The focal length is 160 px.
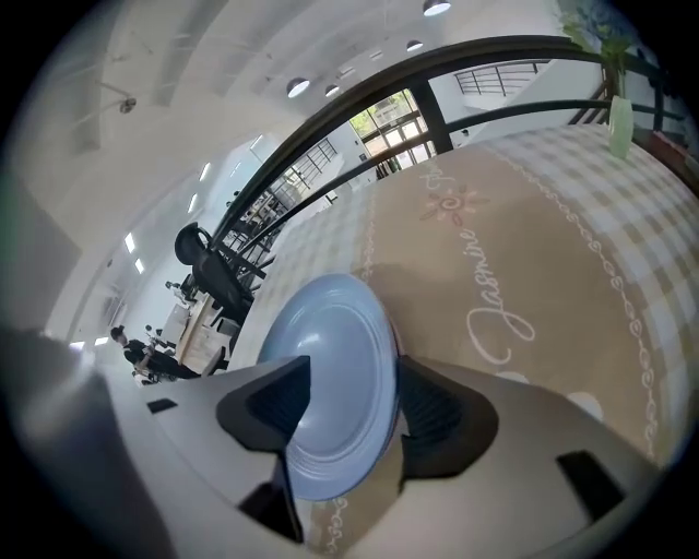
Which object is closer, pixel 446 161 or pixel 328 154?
pixel 446 161

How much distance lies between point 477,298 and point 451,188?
0.740ft

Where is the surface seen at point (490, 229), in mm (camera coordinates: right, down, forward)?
(181, -65, 176)

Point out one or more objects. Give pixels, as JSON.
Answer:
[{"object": "counter", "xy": [523, 251]}, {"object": "blue plate", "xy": [333, 317]}]

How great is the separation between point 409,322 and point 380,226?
204 millimetres

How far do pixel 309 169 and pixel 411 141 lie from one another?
5.656 m

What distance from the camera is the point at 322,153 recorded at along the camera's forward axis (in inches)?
213.96

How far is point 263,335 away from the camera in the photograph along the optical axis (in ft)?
1.149

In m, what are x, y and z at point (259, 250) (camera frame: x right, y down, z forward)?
(-1.959, -0.599, 3.185)

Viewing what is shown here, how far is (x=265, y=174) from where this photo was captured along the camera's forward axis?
552 mm

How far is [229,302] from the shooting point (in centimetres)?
72.4

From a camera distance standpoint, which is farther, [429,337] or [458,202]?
[458,202]

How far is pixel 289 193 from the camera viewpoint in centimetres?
419.1

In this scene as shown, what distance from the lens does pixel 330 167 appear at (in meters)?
5.492

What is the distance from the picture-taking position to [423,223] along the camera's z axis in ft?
0.833

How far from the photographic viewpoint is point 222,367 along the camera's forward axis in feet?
2.258

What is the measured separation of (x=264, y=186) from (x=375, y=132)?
294.45 inches

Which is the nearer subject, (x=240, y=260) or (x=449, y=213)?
(x=449, y=213)
